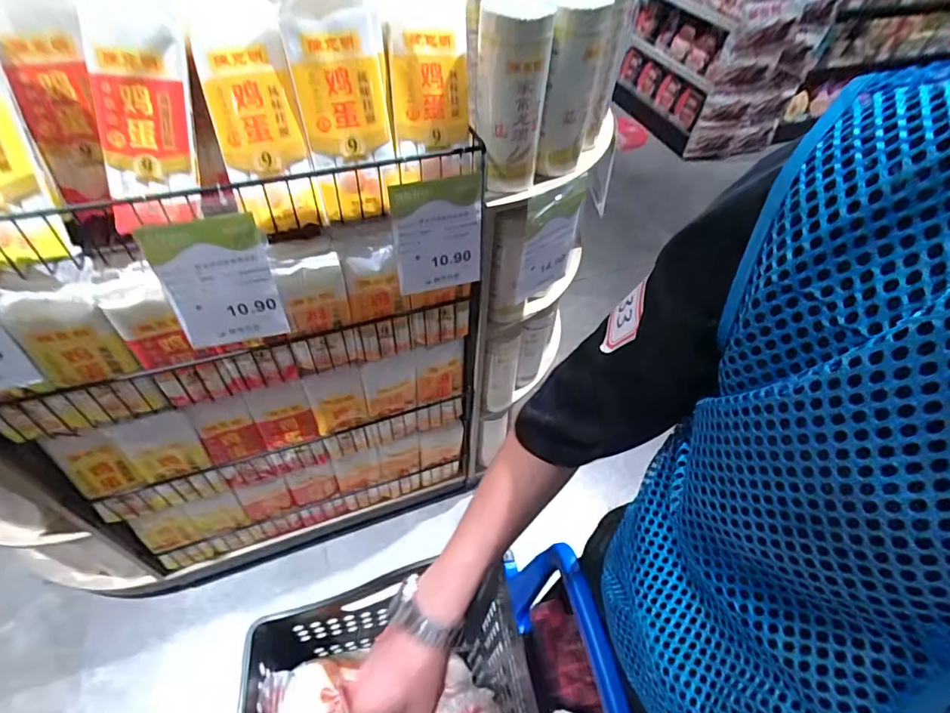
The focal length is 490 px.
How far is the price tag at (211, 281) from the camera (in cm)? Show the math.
Opposite edges: (193, 220), (230, 344)
Physical span: about 17.9 cm
Apparent span = sqrt((230 - 193)^2 + (344 - 220)^2) = 129 px
Depth = focal length * physical span / apparent span = 490 * 17.9 / 129 = 68.0 cm
